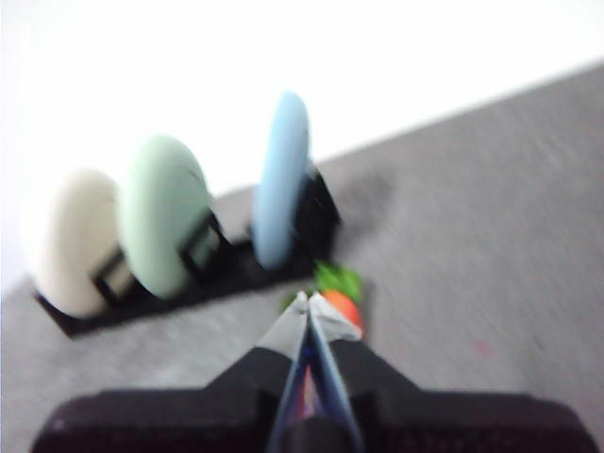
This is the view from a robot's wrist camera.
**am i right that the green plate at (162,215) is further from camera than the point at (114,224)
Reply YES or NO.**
NO

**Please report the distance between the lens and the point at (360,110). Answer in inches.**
roughly 29.9 inches

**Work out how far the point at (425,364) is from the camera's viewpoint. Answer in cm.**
roughly 31.6 centimetres

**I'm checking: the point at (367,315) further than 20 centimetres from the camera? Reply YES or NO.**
YES

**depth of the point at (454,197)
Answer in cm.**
roughly 50.3 centimetres

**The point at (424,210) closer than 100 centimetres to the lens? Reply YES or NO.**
YES

